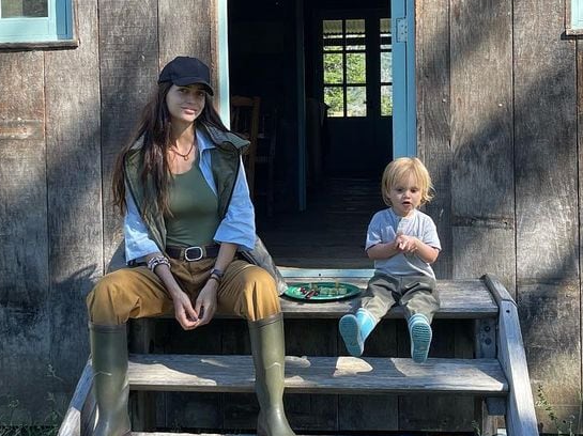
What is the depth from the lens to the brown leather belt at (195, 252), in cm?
321.7
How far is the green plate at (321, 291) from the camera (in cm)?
351.8
